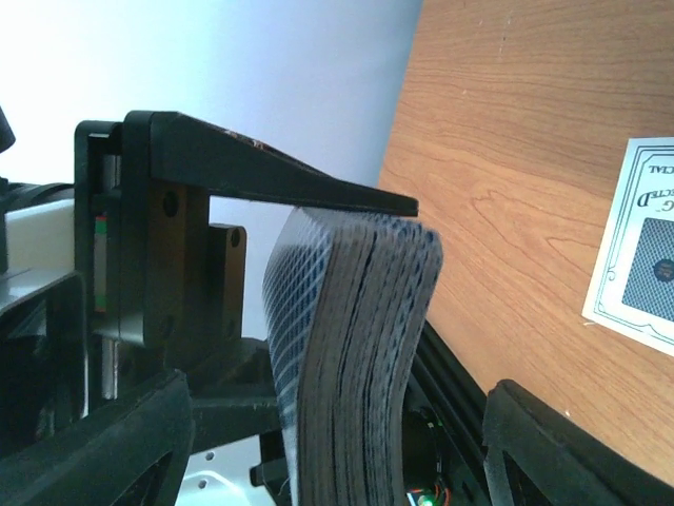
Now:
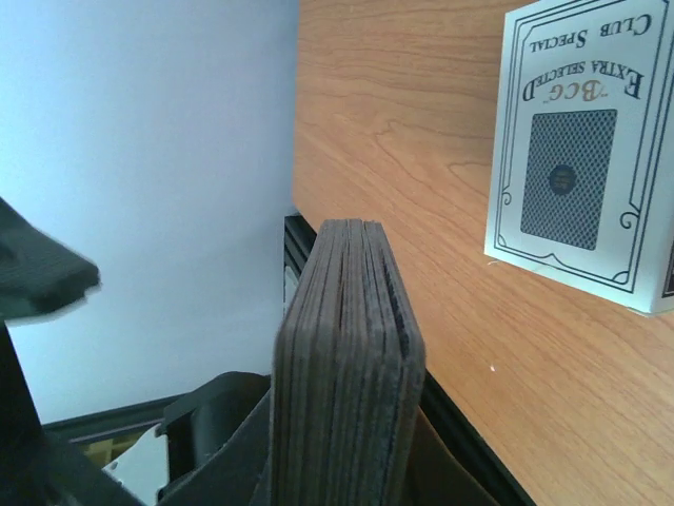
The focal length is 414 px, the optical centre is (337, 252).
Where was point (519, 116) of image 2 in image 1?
[632, 216]
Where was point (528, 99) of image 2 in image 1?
[641, 205]
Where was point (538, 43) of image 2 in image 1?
[657, 167]
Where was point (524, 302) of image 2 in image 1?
[608, 360]
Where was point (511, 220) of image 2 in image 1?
[613, 293]
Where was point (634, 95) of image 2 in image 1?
out of view
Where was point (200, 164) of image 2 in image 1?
hidden
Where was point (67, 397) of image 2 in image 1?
hidden
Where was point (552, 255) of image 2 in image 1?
[649, 325]
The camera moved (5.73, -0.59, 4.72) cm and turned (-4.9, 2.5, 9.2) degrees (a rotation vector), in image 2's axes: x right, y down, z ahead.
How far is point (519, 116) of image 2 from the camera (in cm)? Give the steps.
Match in image 1: (632, 216)
Lens distortion: small
Corrected for the turn = (632, 216) rotated by (4.9, -2.5, -9.2) degrees = (598, 137)
Shift in x = 598 - 519 = 79 px
Pixels from centre = 598 - 337 = 261 px
Depth = (focal length * move right - pixels from centre * move ahead) / shift = (414 * 5.73 - 261 * 4.72) / 79 = (2372.22 - 1231.92) / 79 = 1140.3 / 79 = 14.4 cm
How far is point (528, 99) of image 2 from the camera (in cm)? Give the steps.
Match in image 1: (641, 205)
Lens distortion: small
Corrected for the turn = (641, 205) rotated by (4.9, -2.5, -9.2) degrees = (605, 124)
Shift in x = 605 - 528 = 77 px
Pixels from centre = 605 - 337 = 268 px
Depth = (focal length * move right - pixels from centre * move ahead) / shift = (414 * 5.73 - 268 * 4.72) / 77 = (2372.22 - 1264.96) / 77 = 1107.26 / 77 = 14.4 cm
